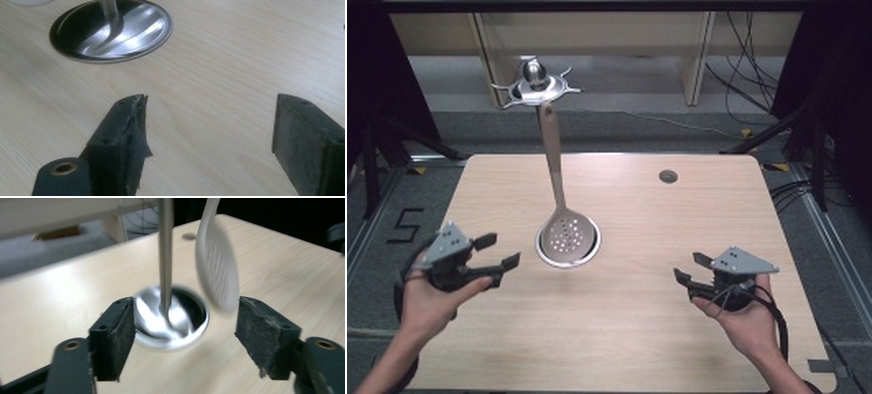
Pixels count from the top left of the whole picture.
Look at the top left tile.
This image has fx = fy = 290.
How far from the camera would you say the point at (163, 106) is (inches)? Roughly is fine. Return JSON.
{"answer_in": 10}

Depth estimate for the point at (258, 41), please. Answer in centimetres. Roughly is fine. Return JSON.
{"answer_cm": 33}

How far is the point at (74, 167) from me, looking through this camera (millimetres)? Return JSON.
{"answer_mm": 68}

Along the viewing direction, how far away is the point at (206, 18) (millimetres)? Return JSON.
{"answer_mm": 367}

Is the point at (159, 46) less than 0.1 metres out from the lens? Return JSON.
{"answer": false}

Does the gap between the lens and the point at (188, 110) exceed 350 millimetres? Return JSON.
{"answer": false}

